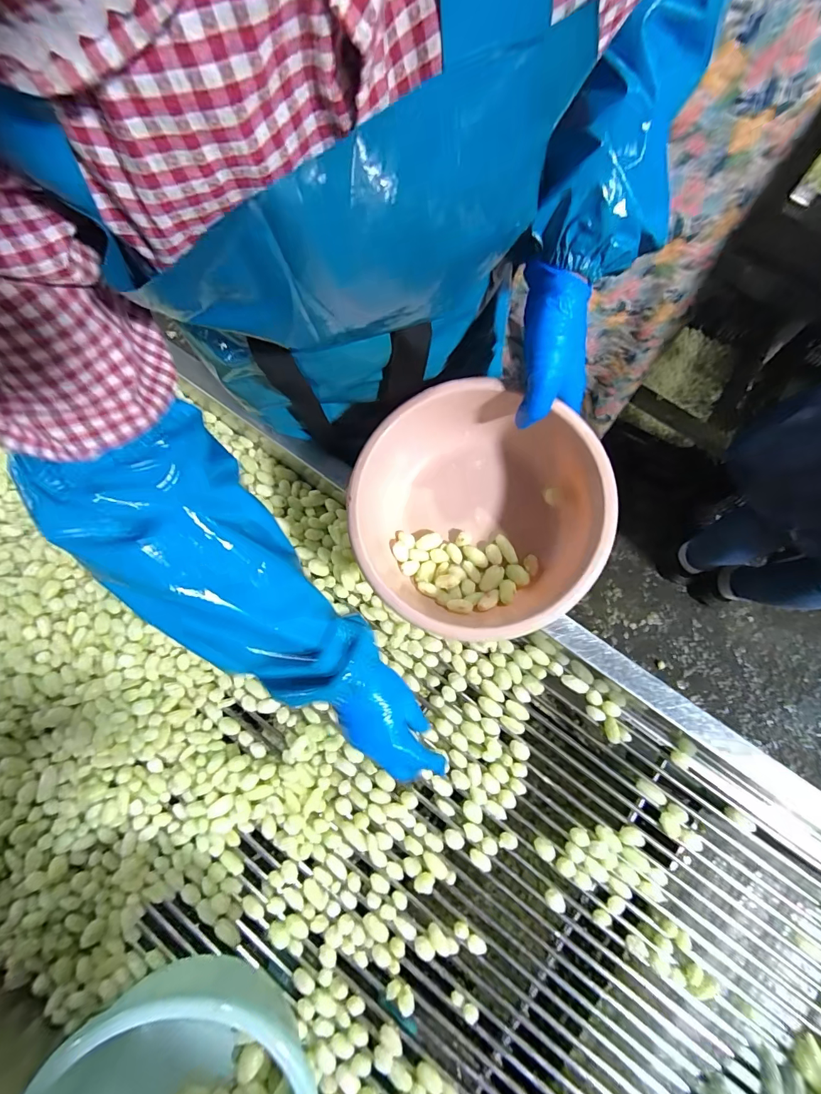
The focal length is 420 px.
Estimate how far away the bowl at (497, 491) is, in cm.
42.3
